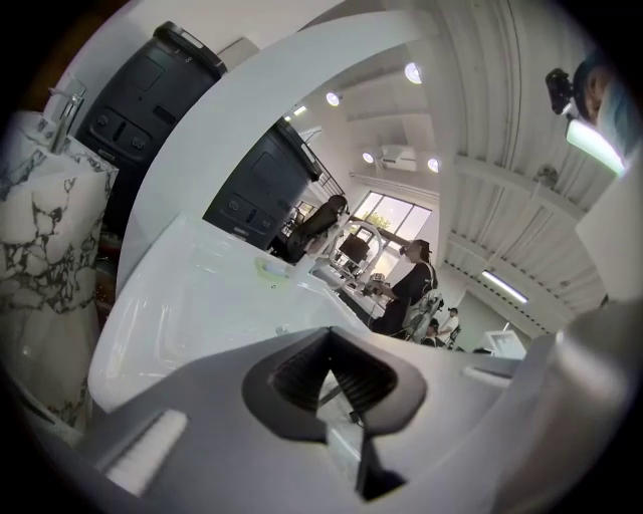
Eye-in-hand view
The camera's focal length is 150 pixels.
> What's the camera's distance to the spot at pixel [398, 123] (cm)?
373.1 cm.
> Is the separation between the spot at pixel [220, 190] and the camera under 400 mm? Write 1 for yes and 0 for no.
0
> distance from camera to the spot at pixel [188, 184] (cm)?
30.8 cm.
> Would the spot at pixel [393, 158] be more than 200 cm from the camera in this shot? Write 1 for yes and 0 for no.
1
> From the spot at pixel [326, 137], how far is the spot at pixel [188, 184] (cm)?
649.1 cm.
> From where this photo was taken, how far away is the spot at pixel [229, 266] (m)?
0.379 m.
